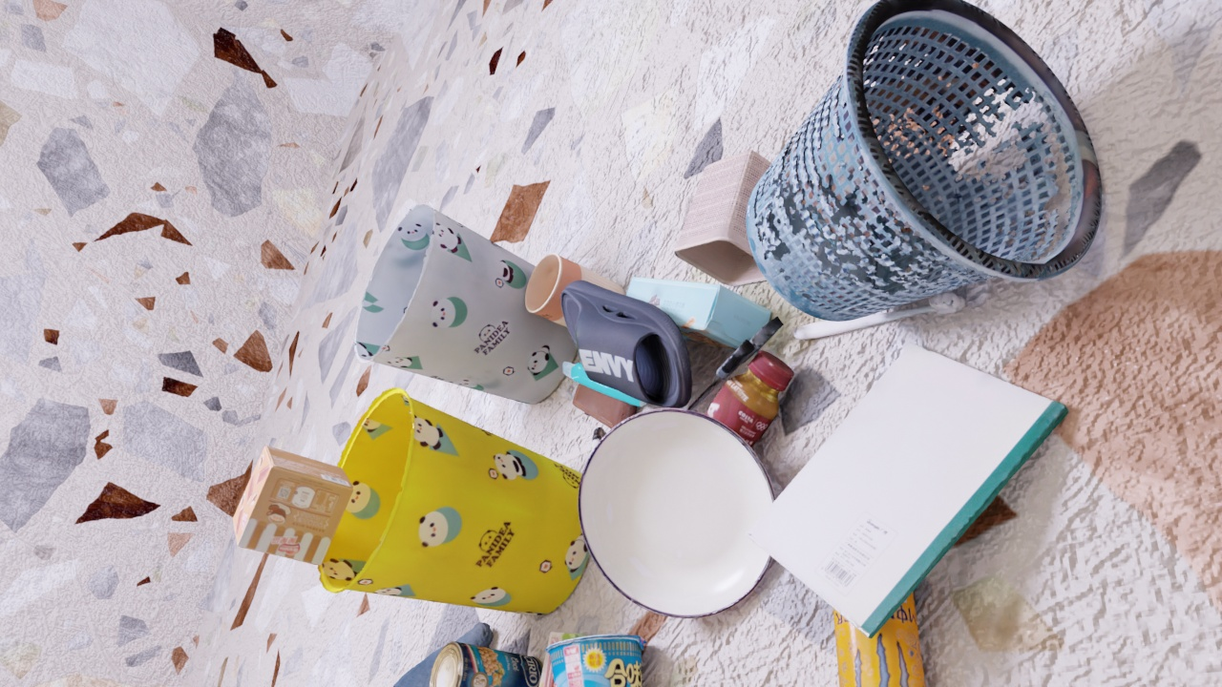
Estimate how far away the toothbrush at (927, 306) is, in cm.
76.8
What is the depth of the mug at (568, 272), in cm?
115.2
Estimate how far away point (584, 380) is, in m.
1.028
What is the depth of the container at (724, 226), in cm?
92.0
